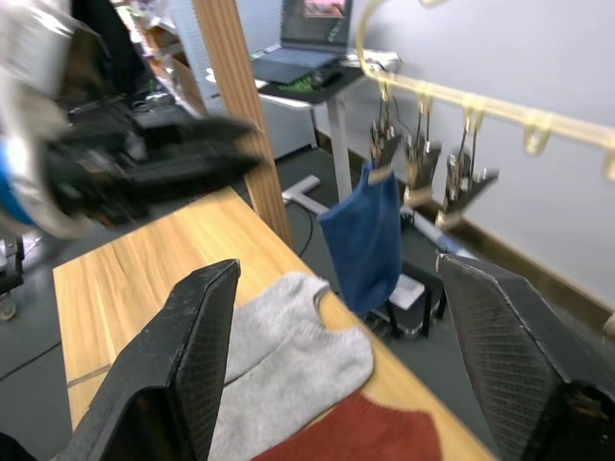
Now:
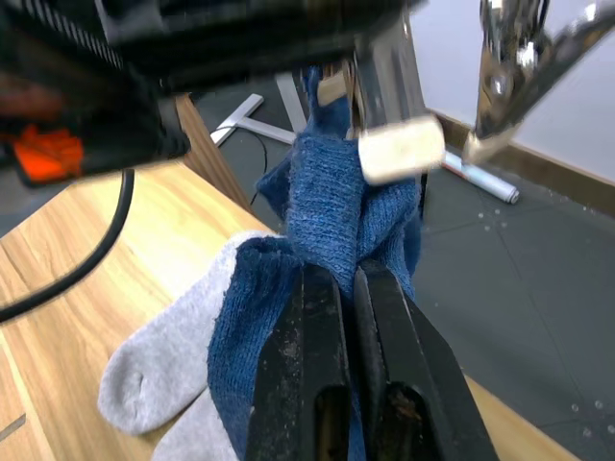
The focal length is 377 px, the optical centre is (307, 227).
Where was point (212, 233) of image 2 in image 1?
[270, 268]
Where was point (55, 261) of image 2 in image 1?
[149, 263]
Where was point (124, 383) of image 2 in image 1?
hidden
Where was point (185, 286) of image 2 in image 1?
[244, 300]
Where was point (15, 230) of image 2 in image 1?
[124, 238]
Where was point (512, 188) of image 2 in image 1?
hidden
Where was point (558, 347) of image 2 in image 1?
out of view
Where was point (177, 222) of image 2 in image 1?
[245, 255]
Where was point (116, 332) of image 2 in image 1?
hidden
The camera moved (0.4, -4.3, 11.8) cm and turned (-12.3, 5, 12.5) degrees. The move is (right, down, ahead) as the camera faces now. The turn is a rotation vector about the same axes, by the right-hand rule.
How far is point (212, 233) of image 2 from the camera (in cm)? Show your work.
Same point in image 1: (270, 268)
Lens distortion: small
With the camera's turn undone = (270, 268) rotated by (12.3, -5, -12.5) degrees = (238, 198)
Disparity in y = 198 − 233 = -35 px
Pixels from centre = 198 − 227 = -29 px
Depth = (focal length × move down − pixels from centre × move ahead) / disparity = (377 × (-4.3) − (-29) × 11.8) / (-35) = (-1621.1 − (-342.2)) / (-35) = -1278.9 / (-35) = 36.5 cm
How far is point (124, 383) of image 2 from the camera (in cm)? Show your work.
Same point in image 1: hidden, so can't triangulate
Depth by eye ≈ 28.2 cm
